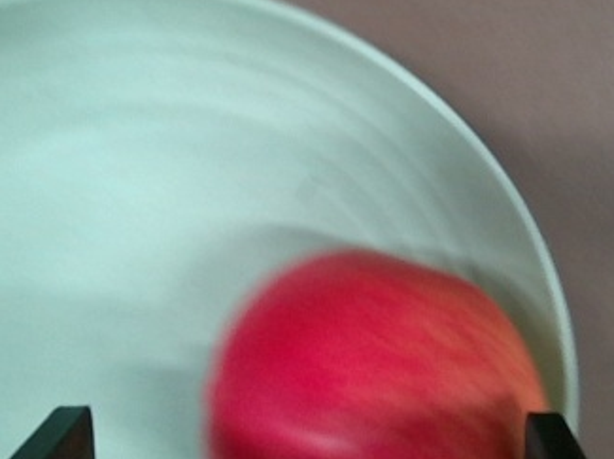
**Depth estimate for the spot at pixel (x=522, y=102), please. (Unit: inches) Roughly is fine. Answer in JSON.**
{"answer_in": 8}

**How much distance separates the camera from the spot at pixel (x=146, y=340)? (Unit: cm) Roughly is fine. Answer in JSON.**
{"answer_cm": 21}

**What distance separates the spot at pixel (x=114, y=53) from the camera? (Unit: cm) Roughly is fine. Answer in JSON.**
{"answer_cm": 19}

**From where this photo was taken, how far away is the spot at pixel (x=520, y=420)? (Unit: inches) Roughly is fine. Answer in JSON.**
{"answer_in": 6}

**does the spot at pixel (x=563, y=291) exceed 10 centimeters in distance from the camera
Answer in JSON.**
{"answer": true}

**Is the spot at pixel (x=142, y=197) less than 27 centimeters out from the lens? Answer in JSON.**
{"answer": true}

